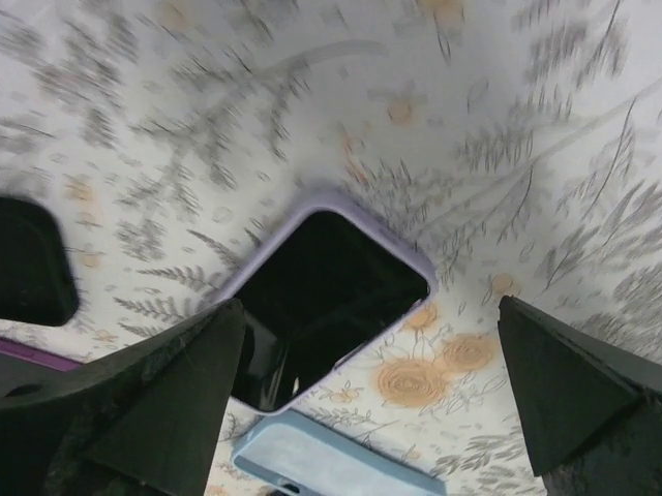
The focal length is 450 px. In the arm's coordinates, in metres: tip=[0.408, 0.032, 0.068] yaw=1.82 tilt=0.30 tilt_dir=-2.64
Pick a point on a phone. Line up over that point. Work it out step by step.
Phone: at (336, 279)
Where the gripper would land: (381, 225)
Offset right in the picture ≈ -0.020 m
Offset up in the picture ≈ -0.028 m
Picture right, in the arm's axes = (cos(yaw), sin(yaw)) = (cos(1.82), sin(1.82)) = (-0.247, 0.969)
Picture up, in the arm's axes = (-sin(yaw), cos(yaw)) = (-0.969, -0.247)
Move = offset right × picture right + offset up × picture up = -0.020 × (-0.247, 0.969) + (-0.028) × (-0.969, -0.247) = (0.032, -0.012) m
Target = tip + move = (0.408, 0.032) + (0.032, -0.012) = (0.440, 0.020) m
Distance to move = √(0.032² + (-0.012)²) = 0.034 m
Lined up before the move (within 0.02 m)? 0.034 ≥ 0.02, so no
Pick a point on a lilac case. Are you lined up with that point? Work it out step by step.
Lilac case: at (327, 200)
Where the gripper would land: (381, 225)
Offset right in the picture ≈ -0.023 m
Offset up in the picture ≈ 0.011 m
Picture right, in the arm's axes = (cos(yaw), sin(yaw)) = (cos(1.82), sin(1.82)) = (-0.247, 0.969)
Picture up, in the arm's axes = (-sin(yaw), cos(yaw)) = (-0.969, -0.247)
Move = offset right × picture right + offset up × picture up = -0.023 × (-0.247, 0.969) + 0.011 × (-0.969, -0.247) = (-0.005, -0.025) m
Target = tip + move = (0.408, 0.032) + (-0.005, -0.025) = (0.403, 0.007) m
Distance to move = √((-0.005)² + (-0.025)²) = 0.025 m
Lined up (within 0.02 m)? 0.025 ≥ 0.02, so no
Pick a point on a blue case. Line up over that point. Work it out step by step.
Blue case: at (293, 454)
Where the gripper would land: (381, 225)
Offset right in the picture ≈ -0.063 m
Offset up in the picture ≈ -0.196 m
Picture right, in the arm's axes = (cos(yaw), sin(yaw)) = (cos(1.82), sin(1.82)) = (-0.247, 0.969)
Picture up, in the arm's axes = (-sin(yaw), cos(yaw)) = (-0.969, -0.247)
Move = offset right × picture right + offset up × picture up = -0.063 × (-0.247, 0.969) + (-0.196) × (-0.969, -0.247) = (0.205, -0.013) m
Target = tip + move = (0.408, 0.032) + (0.205, -0.013) = (0.613, 0.019) m
Distance to move = √(0.205² + (-0.013)²) = 0.205 m
Lined up before the move (within 0.02 m)? 0.205 ≥ 0.02, so no
